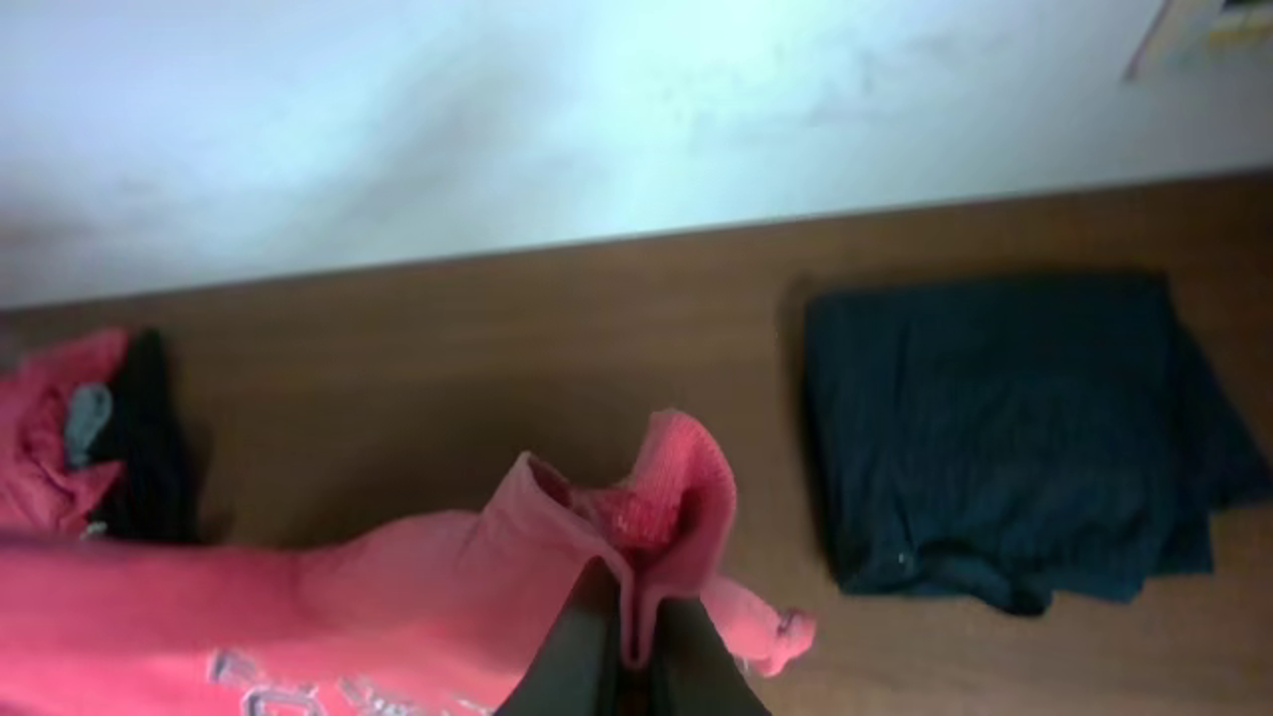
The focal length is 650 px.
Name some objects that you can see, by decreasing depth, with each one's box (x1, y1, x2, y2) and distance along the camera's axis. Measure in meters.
- black cloth: [90, 330, 199, 543], 0.652 m
- red cloth: [0, 330, 127, 535], 0.645 m
- black cloth: [804, 272, 1273, 615], 0.475 m

